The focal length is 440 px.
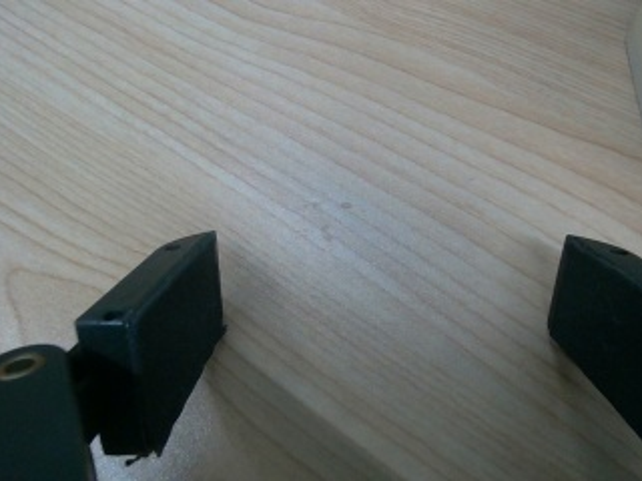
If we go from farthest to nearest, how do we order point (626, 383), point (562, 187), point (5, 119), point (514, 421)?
point (5, 119) → point (562, 187) → point (514, 421) → point (626, 383)

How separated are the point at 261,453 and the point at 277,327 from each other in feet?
0.088

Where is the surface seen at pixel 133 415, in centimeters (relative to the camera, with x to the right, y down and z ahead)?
(-2.8, 2.6, 6.5)

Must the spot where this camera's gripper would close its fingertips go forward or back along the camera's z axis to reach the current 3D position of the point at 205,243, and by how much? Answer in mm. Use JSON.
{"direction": "back", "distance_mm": 26}

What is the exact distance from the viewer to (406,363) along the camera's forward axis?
97 mm

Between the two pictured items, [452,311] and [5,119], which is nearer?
[452,311]

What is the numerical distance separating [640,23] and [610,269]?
119 mm

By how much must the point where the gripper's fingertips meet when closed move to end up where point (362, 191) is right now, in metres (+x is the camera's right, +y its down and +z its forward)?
(-0.003, -0.020, 0.008)

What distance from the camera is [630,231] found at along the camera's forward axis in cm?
11.0

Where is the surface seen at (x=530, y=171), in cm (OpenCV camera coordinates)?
(5.9, -2.0, 12.0)

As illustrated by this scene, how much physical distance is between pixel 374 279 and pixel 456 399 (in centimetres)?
3.3

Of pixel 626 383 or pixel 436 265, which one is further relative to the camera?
pixel 436 265

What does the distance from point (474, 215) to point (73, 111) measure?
4.90 inches

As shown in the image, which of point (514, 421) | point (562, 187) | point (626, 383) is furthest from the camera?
point (562, 187)

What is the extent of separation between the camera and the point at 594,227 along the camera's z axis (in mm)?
111

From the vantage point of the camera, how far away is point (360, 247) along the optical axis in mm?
112

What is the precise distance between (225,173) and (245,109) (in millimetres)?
25

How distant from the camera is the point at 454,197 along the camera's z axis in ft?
0.385

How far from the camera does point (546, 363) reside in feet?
0.314

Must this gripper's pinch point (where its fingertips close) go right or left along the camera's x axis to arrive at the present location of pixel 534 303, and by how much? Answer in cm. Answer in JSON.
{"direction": "right", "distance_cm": 3.7}

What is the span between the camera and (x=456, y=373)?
0.096 metres

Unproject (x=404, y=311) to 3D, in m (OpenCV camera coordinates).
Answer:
(0.020, 0.017, 0.103)

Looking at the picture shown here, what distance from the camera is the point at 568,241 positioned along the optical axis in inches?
3.28

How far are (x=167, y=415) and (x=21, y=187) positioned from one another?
9.1cm

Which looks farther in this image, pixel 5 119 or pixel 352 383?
pixel 5 119

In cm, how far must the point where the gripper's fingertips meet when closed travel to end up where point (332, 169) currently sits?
3.1

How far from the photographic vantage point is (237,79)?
0.142m
